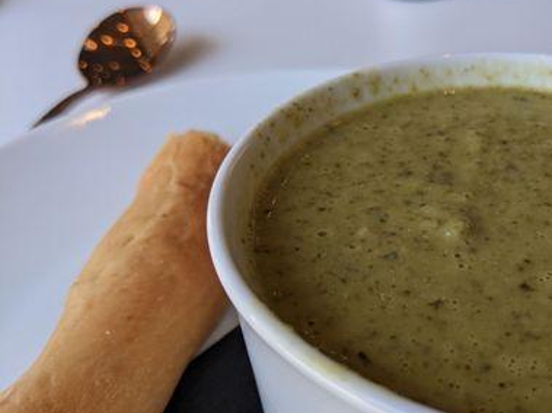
the silver spoon @ (x=120, y=51) depth (from camera) - 22.4 in
